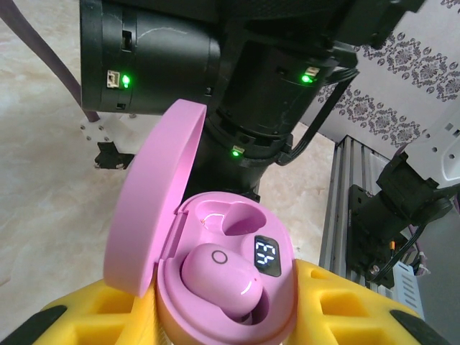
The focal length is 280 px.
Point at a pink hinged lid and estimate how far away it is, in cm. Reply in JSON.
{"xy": [154, 208], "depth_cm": 6.1}
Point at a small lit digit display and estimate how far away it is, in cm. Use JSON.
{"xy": [266, 255], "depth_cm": 8.8}
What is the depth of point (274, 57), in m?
0.127
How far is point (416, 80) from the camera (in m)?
0.590
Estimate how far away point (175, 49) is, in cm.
10.8
